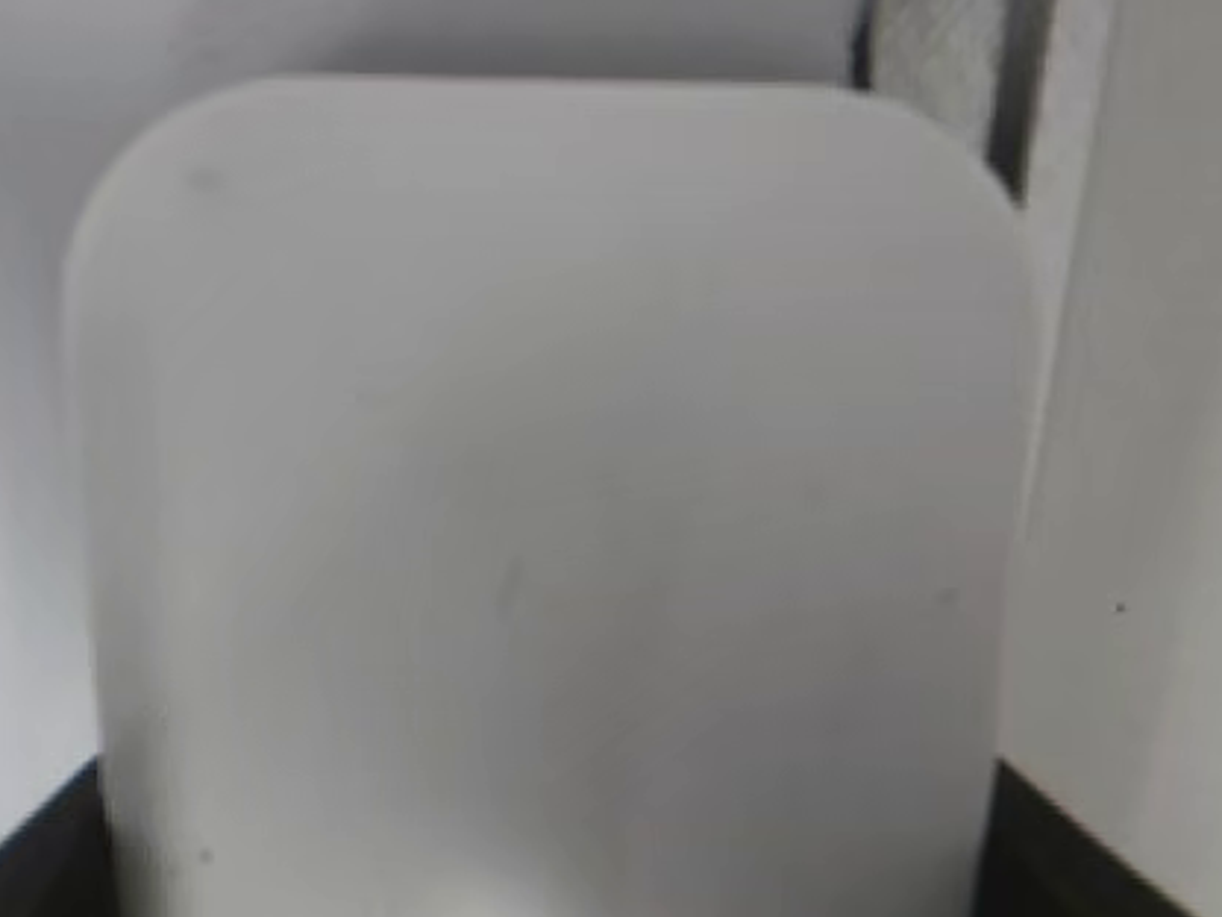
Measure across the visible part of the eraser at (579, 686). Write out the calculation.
Actual size: about 5.9 cm
Endpoints: (101, 686), (994, 686)
Size in the image = 994 - 101 = 893 px
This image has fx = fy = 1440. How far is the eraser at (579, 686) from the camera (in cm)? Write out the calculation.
Depth = focal length * actual size / size in the image = 1440 * 5.9 / 893 = 9.5 cm
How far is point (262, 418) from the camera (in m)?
0.090
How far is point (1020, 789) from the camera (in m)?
0.106
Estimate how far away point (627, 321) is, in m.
0.087
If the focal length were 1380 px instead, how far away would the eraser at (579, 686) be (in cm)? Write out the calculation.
Depth = focal length * actual size / size in the image = 1380 * 5.9 / 893 = 9.1 cm
